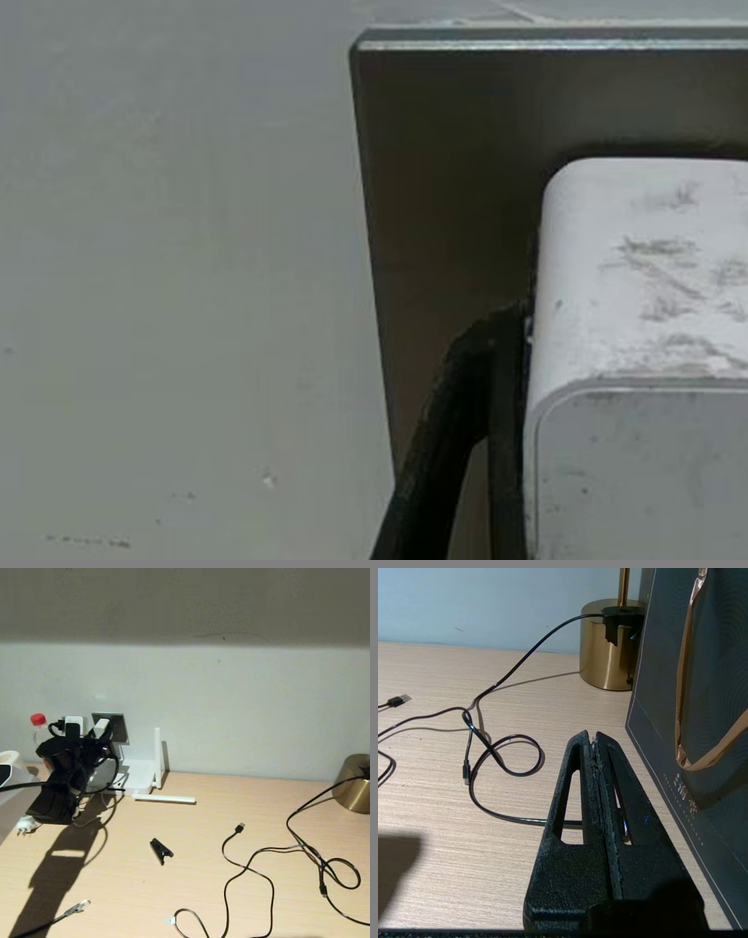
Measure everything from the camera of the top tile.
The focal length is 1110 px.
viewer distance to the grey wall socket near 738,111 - 11.8 cm
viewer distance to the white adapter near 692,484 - 9.6 cm
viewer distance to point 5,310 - 15.6 cm
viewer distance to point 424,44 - 12.1 cm
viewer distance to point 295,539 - 16.6 cm
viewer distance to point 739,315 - 9.8 cm
